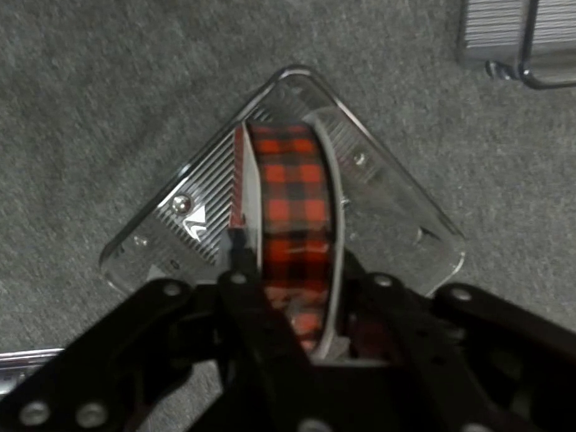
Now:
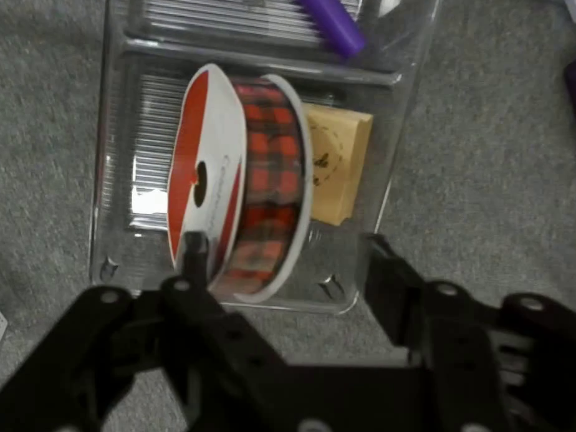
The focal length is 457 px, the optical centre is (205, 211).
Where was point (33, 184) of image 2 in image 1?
[382, 29]
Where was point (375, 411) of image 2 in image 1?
on the gripper
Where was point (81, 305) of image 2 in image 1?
on the gripper
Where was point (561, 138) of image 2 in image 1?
out of view
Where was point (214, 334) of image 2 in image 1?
on the gripper
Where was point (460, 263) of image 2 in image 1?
out of view
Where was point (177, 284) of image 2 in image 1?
on the gripper
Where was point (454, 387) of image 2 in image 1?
on the gripper
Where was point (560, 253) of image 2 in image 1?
out of view
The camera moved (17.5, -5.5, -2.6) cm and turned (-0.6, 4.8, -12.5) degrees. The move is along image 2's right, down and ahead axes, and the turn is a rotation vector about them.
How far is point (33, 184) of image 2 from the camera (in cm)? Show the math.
Match in image 1: (382, 29)
Lens distortion: small
With the camera's turn undone = (382, 29) rotated by (0.6, -4.8, 12.5) degrees = (374, 67)
Disparity in x = 374 - 33 = 341 px
Pixels from centre = 374 - 205 = 169 px
Depth = (focal length × move right - pixels from centre × move ahead) / disparity = (457 × 17.5 - 169 × (-2.6)) / 341 = (7997.5 - (-439.4)) / 341 = 8436.9 / 341 = 24.7 cm
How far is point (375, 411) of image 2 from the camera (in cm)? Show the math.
Match in image 1: it moves with the camera, so can't triangulate
Depth by eye ≈ 8.3 cm
